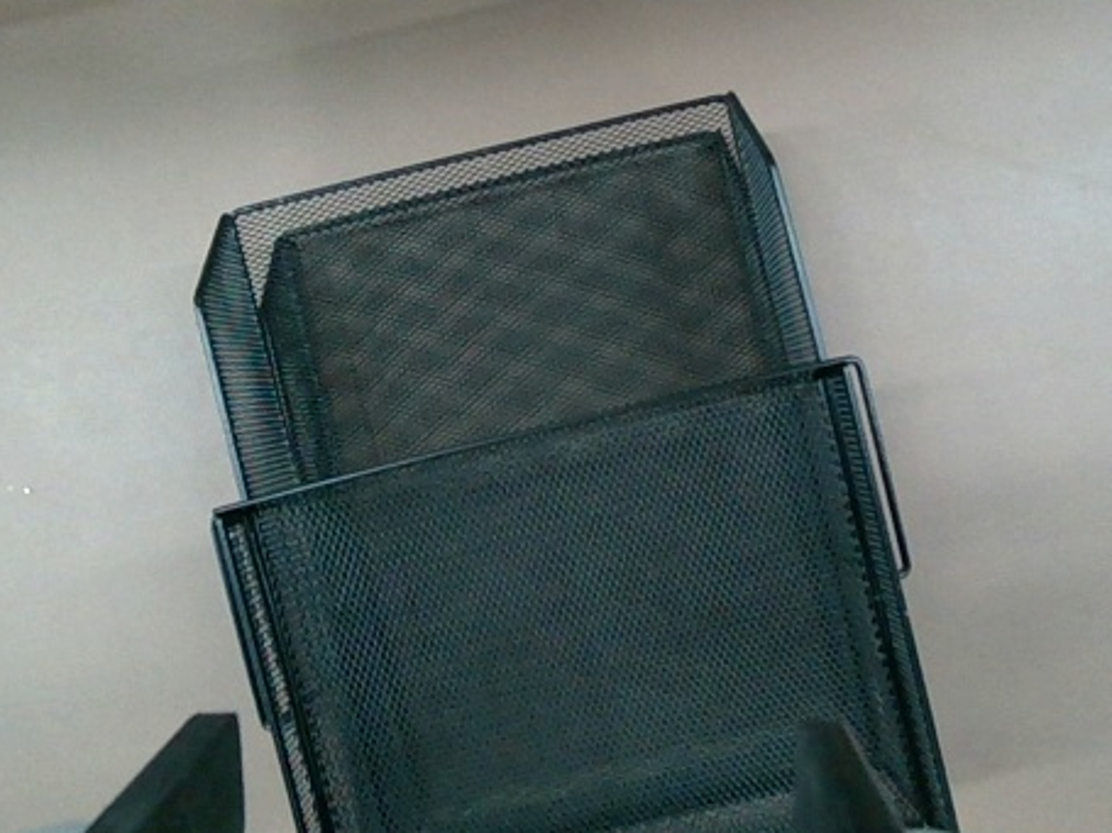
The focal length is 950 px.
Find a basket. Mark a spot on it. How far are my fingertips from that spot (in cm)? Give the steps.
Where the fingertips would meet: pixel (528, 743), depth ≈ 16.4 cm
Basket: pixel (543, 653), depth ≈ 48.9 cm
Forward = object depth - fingertip depth = 48.9 - 16.4 = 32.5 cm
Right of the fingertips ≈ -1.3 cm
Down from the fingertips ≈ 7.2 cm
Straight-line distance = √(forward² + right² + down²) = √(32.5² + (-1.3)² + 7.2²) = 33.3 cm
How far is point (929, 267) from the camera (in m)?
0.509
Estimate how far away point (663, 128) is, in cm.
47.6
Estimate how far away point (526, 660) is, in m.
0.489
